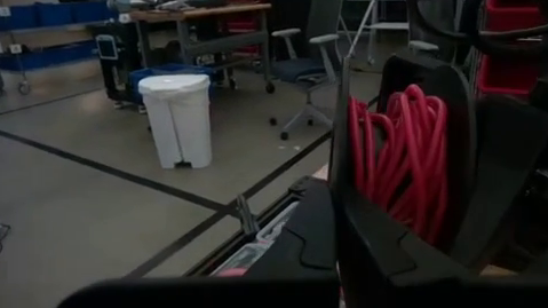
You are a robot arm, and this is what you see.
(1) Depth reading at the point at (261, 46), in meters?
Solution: The depth is 3.82m.
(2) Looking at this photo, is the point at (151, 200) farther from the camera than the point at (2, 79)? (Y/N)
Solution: N
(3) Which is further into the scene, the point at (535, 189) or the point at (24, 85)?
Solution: The point at (24, 85) is more distant.
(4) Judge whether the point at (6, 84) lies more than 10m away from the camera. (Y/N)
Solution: N
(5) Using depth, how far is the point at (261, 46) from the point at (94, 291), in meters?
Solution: The distance is about 3.95m.
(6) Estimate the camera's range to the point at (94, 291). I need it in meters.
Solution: 0.04m or so.
